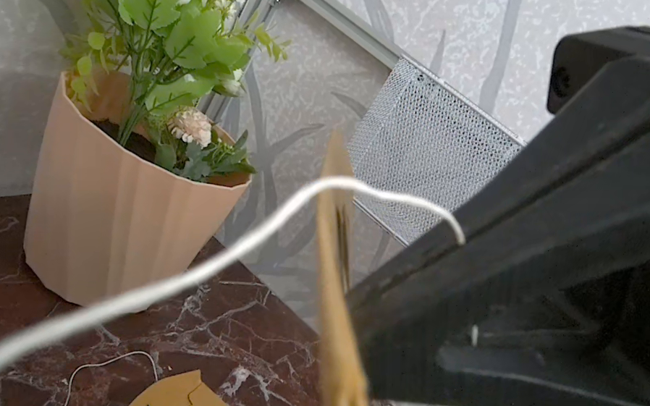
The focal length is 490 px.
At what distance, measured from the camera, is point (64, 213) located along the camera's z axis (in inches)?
18.35

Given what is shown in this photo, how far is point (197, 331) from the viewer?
0.585 m

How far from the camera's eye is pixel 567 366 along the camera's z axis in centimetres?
9.2

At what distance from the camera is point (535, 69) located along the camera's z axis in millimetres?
646

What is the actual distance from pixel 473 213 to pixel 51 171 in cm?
47.3

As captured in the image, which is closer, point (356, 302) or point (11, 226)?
point (356, 302)

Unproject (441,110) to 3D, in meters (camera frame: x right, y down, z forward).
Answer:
(0.162, -0.117, 0.663)

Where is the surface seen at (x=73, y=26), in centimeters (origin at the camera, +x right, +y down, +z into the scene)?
(-28.4, -18.7, 58.3)

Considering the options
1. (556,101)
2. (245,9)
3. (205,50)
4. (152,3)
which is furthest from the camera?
(245,9)

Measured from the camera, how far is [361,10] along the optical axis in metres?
0.737

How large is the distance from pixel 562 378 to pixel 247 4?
76.1 cm

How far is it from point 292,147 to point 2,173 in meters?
0.387

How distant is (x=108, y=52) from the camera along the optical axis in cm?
49.7

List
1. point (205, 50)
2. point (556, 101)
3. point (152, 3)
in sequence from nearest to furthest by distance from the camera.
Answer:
point (556, 101) < point (152, 3) < point (205, 50)

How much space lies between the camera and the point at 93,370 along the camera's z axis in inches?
18.25

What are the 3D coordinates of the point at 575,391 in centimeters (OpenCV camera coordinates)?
(4.7, 3.3, 8.7)

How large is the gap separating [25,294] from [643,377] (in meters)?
0.536

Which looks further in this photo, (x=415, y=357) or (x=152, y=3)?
(x=152, y=3)

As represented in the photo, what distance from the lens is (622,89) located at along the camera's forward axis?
0.305 feet

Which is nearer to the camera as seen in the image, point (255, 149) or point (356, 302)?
point (356, 302)

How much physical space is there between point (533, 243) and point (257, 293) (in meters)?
0.669

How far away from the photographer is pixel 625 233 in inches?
2.84

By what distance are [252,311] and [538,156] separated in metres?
0.622
